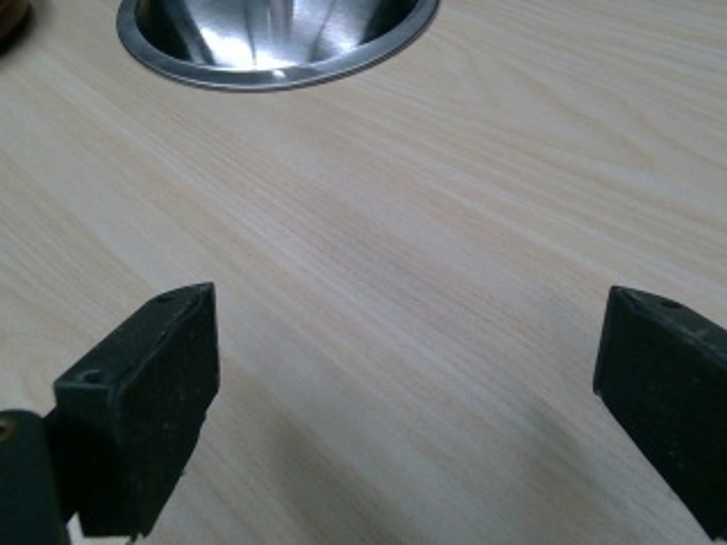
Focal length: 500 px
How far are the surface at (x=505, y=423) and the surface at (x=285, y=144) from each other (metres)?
Roughly 0.116 metres in a straight line.

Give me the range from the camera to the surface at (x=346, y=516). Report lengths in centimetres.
It's roughly 10.4 centimetres from the lens.

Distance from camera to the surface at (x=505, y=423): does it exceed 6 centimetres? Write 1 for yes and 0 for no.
1

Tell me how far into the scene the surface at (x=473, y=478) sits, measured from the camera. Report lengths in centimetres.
Close to 10.8 centimetres.

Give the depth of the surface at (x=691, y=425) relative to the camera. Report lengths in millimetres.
Close to 69 millimetres.

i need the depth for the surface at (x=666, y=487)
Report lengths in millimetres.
That's 105 millimetres.

